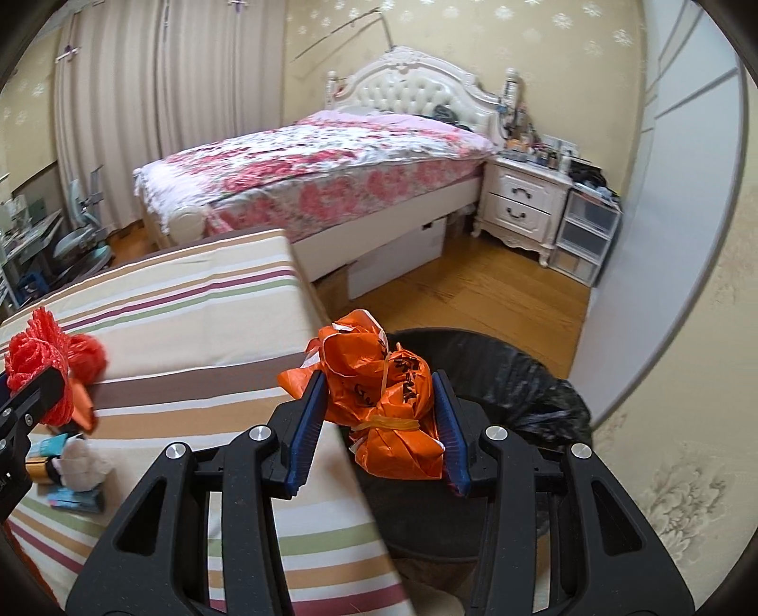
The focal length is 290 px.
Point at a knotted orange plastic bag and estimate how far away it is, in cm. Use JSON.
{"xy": [380, 388], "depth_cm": 11.0}
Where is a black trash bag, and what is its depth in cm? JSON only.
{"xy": [422, 520], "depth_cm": 21.5}
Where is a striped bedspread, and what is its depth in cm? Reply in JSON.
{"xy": [198, 328], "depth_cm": 24.0}
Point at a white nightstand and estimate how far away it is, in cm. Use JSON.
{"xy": [522, 202], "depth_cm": 148.4}
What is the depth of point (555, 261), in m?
1.55
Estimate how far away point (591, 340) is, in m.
0.86
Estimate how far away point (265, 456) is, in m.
0.07
